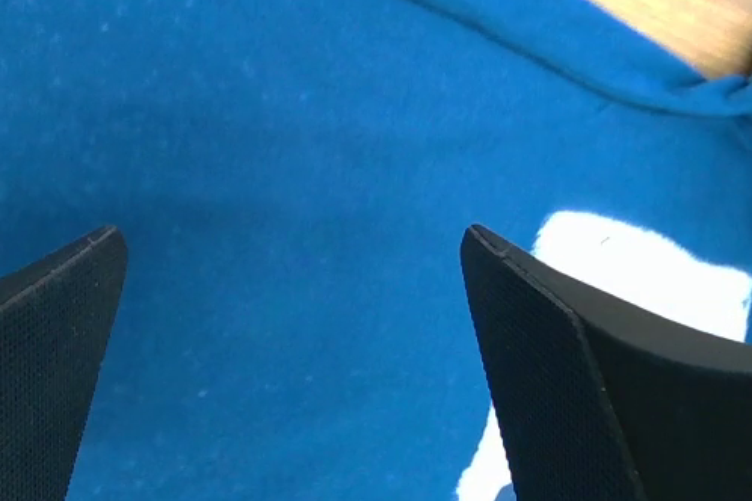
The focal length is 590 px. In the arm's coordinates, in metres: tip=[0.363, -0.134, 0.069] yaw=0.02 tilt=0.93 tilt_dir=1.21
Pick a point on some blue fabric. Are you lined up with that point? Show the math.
Blue fabric: pixel (157, 18)
Going straight down, the gripper lands at: (224, 218)
Offset right in the picture ≈ -0.021 m
Offset up in the picture ≈ 0.063 m
Picture right, in the arm's axes = (cos(yaw), sin(yaw)) = (cos(0.02), sin(0.02)) = (1.000, 0.020)
Picture up, in the arm's axes = (-sin(yaw), cos(yaw)) = (-0.020, 1.000)
Move = offset right * picture right + offset up * picture up = -0.021 * (1.000, 0.020) + 0.063 * (-0.020, 1.000) = (-0.022, 0.063) m
Target = tip + move = (0.363, -0.134) + (-0.022, 0.063) = (0.341, -0.071) m
Distance to move = sqrt((-0.022)^2 + 0.063^2) = 0.067 m
Lined up (within 0.02 m)? 0.067 >= 0.02, so no
